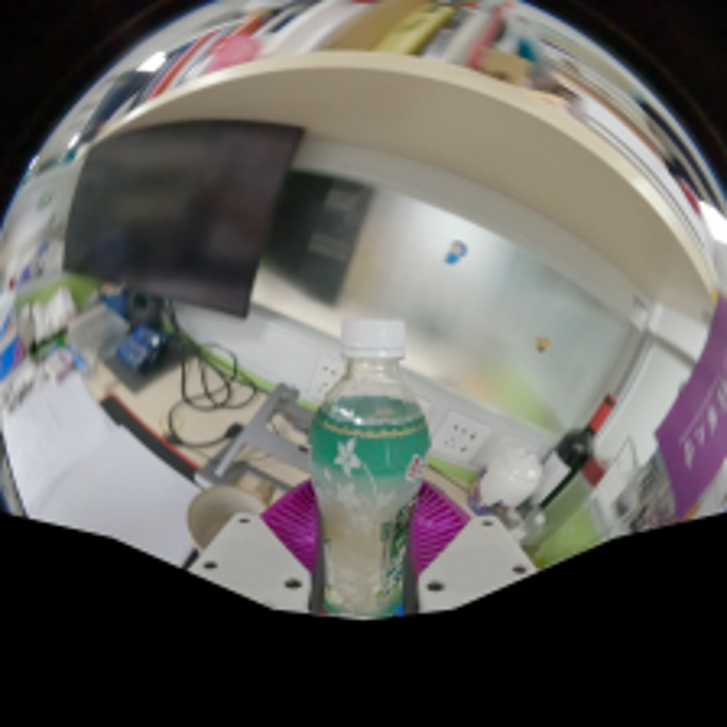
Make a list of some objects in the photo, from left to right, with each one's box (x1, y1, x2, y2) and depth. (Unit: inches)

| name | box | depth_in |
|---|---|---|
| blue electronic device | [117, 325, 169, 373] | 16.9 |
| black cable | [162, 302, 260, 448] | 18.1 |
| beige cup | [188, 484, 266, 548] | 9.4 |
| gray metal stand | [195, 383, 312, 490] | 13.4 |
| white power socket | [305, 357, 344, 402] | 18.8 |
| white power socket | [432, 412, 490, 464] | 18.2 |
| wine bottle | [532, 396, 617, 510] | 14.1 |

